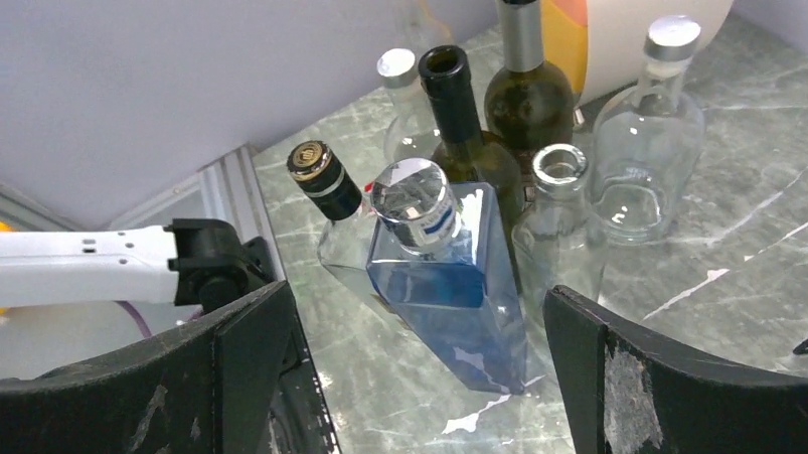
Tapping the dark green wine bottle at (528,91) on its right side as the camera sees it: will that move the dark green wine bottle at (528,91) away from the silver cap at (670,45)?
yes
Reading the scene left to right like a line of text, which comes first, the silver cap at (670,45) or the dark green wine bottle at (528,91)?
the dark green wine bottle
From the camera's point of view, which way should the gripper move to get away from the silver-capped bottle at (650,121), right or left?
left
